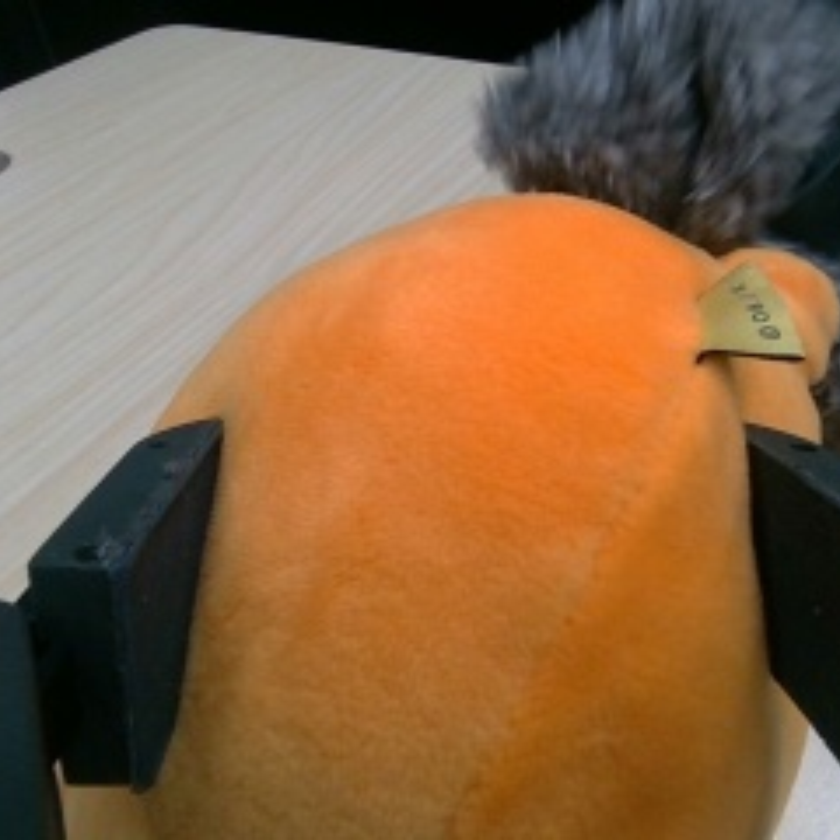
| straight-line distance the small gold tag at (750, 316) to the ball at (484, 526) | 4.1 centimeters |
